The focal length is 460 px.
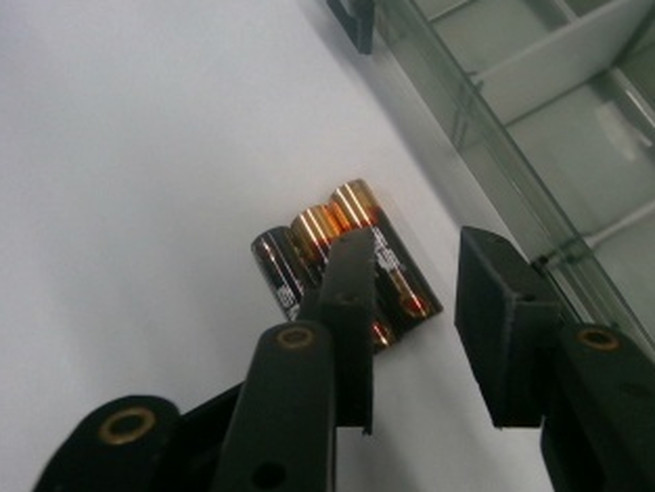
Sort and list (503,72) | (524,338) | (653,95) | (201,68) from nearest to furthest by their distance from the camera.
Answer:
(524,338) → (503,72) → (653,95) → (201,68)

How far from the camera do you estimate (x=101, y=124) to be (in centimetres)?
17.9

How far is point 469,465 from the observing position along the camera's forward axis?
0.13m

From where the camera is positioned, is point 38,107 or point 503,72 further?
point 38,107

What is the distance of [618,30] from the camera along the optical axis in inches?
4.82

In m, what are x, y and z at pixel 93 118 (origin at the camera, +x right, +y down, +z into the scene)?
(-0.088, -0.048, 0.181)

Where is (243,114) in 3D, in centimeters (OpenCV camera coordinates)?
(-3.0, -4.8, 17.0)

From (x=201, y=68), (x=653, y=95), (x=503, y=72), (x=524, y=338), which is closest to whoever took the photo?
(x=524, y=338)

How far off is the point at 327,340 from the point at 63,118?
6.44 inches

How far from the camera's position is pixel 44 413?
15.9cm

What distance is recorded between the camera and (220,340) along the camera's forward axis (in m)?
0.15

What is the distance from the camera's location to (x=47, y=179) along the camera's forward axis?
17.8 centimetres

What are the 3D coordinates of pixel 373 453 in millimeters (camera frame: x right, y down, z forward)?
(14, 63, 137)

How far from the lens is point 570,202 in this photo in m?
0.14

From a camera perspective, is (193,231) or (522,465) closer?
(522,465)

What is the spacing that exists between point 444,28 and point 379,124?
44mm

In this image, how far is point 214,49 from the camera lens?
178 mm

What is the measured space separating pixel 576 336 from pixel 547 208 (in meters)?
0.04

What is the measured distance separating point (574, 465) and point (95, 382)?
0.15 meters

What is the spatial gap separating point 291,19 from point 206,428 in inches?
6.18

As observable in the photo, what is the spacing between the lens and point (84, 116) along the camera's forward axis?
0.18 metres

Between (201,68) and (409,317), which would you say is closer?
(409,317)

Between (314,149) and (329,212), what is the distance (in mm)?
30
